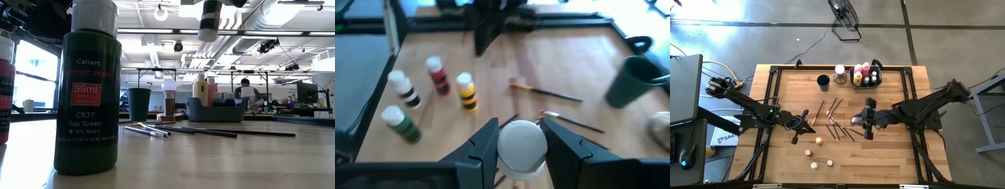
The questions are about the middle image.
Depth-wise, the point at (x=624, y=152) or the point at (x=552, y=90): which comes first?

the point at (x=624, y=152)

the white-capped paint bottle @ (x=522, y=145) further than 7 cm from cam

yes

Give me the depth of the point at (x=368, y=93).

41.0 cm

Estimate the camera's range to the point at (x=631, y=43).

54.6 cm

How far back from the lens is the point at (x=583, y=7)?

66.9 cm

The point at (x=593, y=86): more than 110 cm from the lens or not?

no

